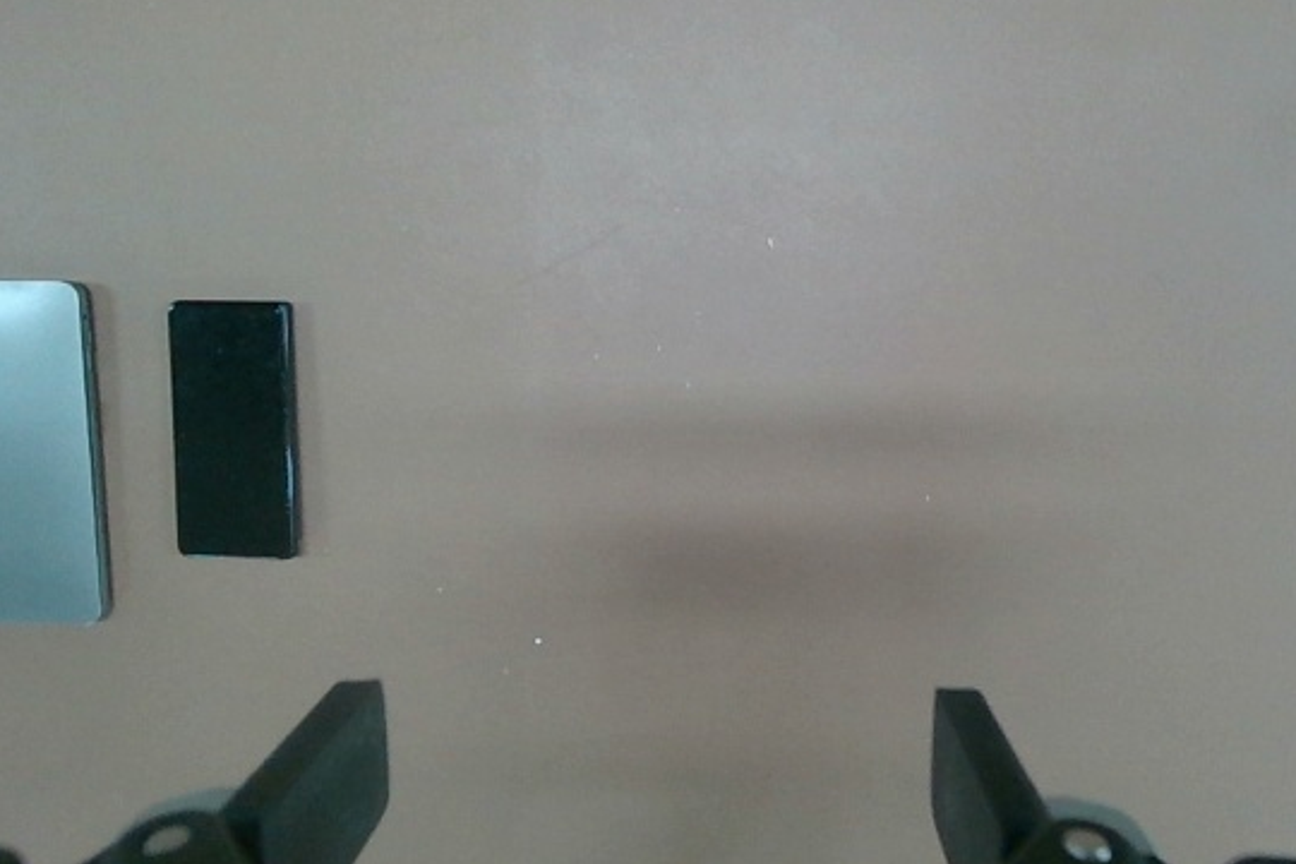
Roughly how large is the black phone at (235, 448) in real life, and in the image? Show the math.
Real size ≈ 15.5 cm
Opposite edges: (229, 301), (240, 555)
Size in pixels = √((240 − 229)² + (555 − 301)²) = 254 px
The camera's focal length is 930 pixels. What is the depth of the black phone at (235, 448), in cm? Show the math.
Depth = focal length × real size / size in pixels = 930 × 15.5 / 254 = 56.8 cm
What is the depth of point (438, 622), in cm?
57.6
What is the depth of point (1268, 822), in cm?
58.5
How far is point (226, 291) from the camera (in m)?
0.553
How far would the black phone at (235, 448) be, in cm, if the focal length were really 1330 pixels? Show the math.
Depth = focal length × real size / size in pixels = 1330 × 15.5 / 254 = 81.2 cm
